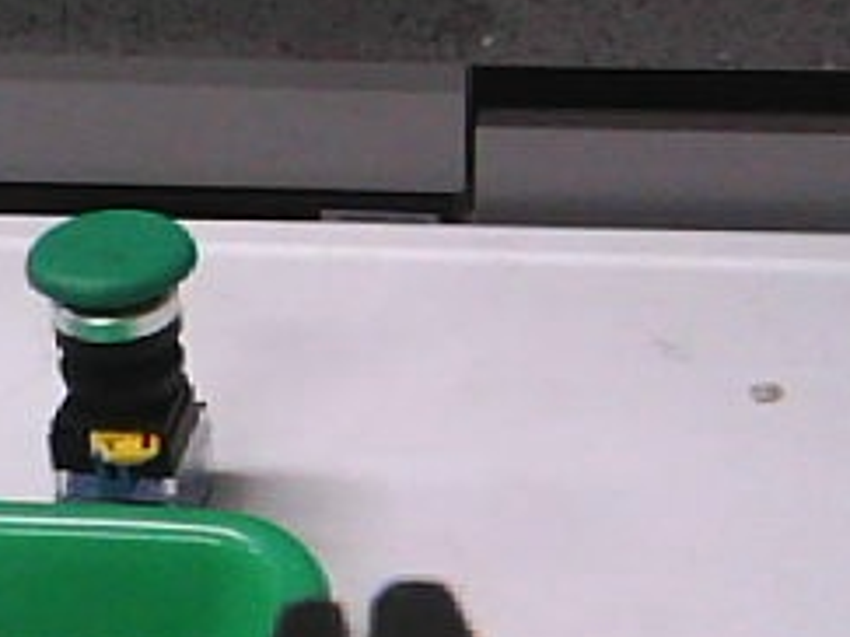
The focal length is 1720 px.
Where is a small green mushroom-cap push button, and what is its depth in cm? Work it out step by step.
Pixel: (106, 260)
Edges: (29, 262), (194, 262)
Size in the image = 194 - 29 = 165 px
True size: about 3.6 cm
Distance = focal length * true size / size in the image = 1720 * 3.6 / 165 = 37.5 cm
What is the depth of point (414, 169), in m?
0.56
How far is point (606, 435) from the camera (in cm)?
44.8
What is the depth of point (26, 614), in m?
0.38
